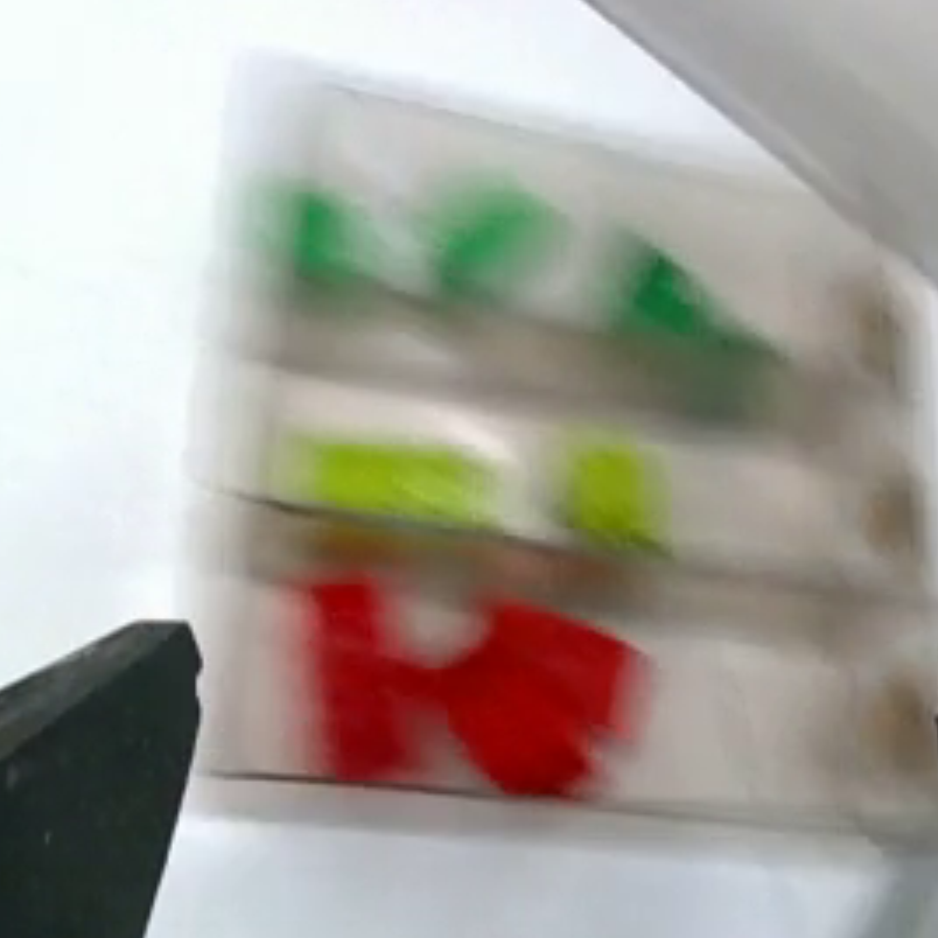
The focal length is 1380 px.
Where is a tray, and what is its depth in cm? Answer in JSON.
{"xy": [810, 754], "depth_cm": 48.3}
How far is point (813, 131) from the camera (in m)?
0.614
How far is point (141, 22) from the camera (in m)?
0.512
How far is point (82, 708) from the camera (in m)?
0.120
